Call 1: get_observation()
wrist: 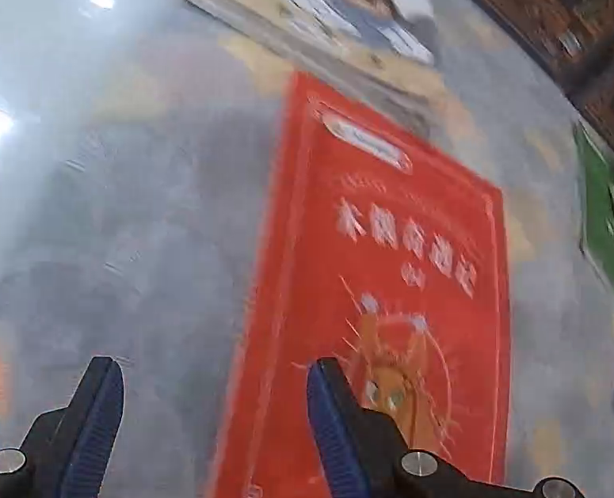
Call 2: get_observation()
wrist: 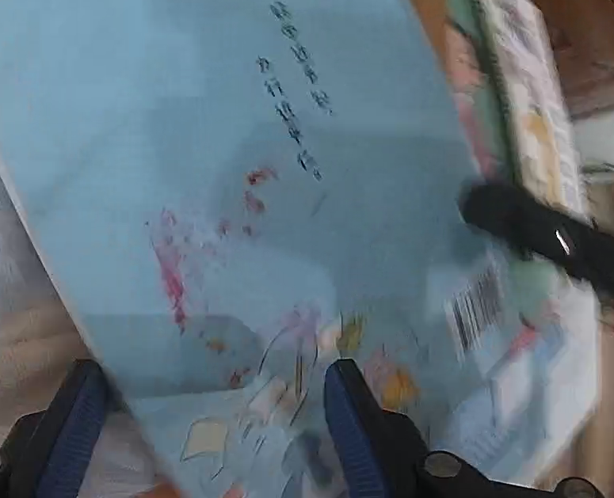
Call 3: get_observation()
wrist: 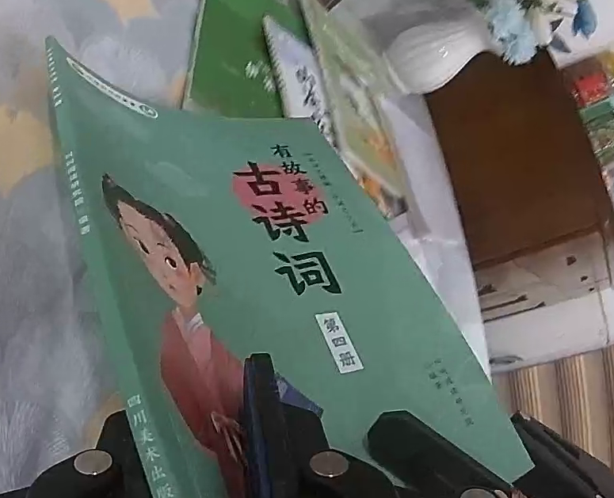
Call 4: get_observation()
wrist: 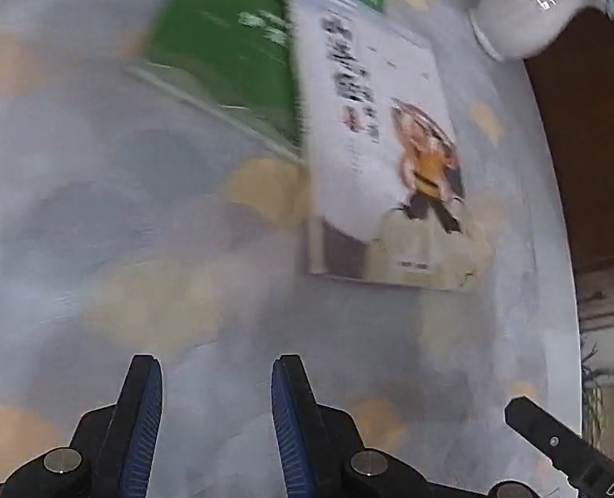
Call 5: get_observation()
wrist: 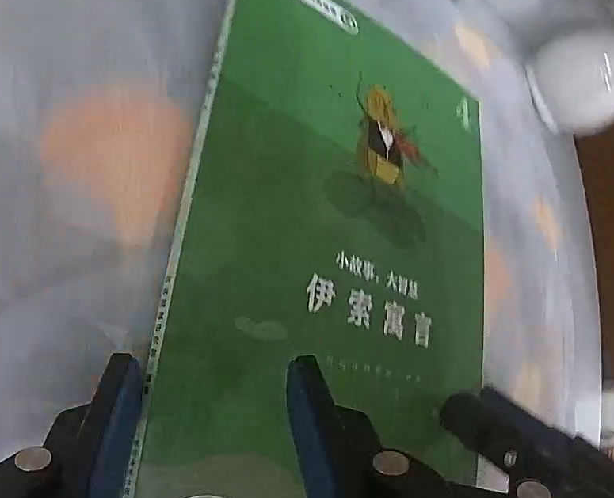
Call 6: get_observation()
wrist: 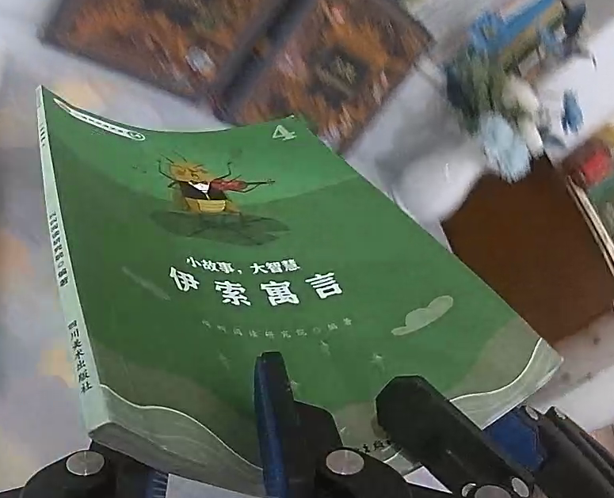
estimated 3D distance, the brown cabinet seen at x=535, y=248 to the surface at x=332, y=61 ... 448 millimeters
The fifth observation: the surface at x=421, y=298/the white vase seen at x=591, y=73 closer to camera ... the surface at x=421, y=298
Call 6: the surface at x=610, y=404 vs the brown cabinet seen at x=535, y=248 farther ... the surface at x=610, y=404
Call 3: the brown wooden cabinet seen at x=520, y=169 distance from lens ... 680 millimeters
